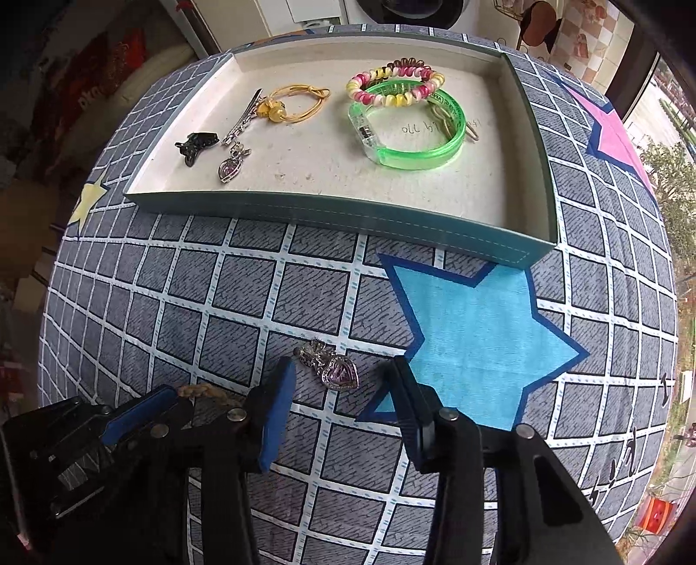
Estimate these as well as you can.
> After rotating this photo by 180 degrees, is the charm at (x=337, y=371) to the right or left of the blue star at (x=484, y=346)?
right
> Between the charm and the blue star, which has the larger pixel column number, counting from the image's left edge: the charm or the blue star?
the blue star
